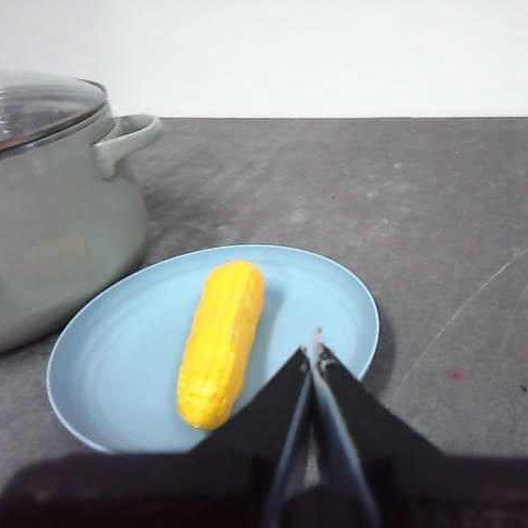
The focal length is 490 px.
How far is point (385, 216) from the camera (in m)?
0.473
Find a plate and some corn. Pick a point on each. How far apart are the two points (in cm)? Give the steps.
Plate: pixel (114, 360), depth ≈ 31.7 cm
Corn: pixel (228, 314), depth ≈ 29.7 cm
Offset in the image plane ≈ 8.2 cm
Depth offset = 31.7 − 29.7 = 2.0 cm
Straight-line distance = √(offset in the image plane² + depth offset²) = √(8.2² + 2.0²) = 8.4 cm
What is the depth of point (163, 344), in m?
0.329
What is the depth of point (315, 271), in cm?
37.0
